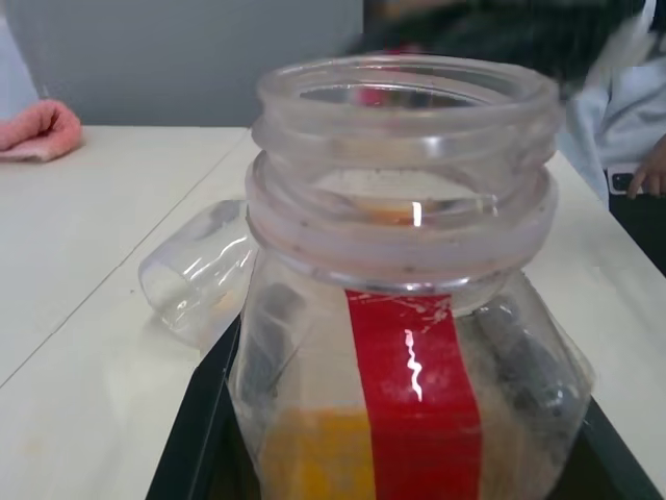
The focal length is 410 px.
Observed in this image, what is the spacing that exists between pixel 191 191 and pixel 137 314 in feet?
0.642

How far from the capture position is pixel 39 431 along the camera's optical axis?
20.2 centimetres

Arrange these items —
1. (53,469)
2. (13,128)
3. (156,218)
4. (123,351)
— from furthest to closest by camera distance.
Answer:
(13,128)
(156,218)
(123,351)
(53,469)

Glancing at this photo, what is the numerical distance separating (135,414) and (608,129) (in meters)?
1.027

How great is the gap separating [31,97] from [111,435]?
2.496ft

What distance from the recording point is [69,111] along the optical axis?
565mm

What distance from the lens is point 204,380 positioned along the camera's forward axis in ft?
0.224

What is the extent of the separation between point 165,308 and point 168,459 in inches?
7.59

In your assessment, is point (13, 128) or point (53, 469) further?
point (13, 128)

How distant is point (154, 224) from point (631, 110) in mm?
963

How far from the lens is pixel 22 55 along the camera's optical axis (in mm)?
686

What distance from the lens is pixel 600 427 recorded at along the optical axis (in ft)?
0.216

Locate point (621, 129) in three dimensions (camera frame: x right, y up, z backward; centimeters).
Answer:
(61.8, 26.4, -87.0)

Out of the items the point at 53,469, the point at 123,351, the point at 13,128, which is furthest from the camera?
the point at 13,128

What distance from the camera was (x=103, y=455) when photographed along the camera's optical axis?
19.0cm

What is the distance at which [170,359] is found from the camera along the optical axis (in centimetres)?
23.8

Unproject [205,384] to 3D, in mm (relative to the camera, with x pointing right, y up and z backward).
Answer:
(-22, -22, -67)

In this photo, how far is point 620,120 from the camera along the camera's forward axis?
34.06 inches

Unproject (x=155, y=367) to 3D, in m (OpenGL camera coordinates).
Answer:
(-0.105, -0.067, -0.234)

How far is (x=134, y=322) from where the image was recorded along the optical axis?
266 mm

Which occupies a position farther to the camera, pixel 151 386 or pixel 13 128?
pixel 13 128

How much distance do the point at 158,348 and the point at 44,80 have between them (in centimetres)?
71.9
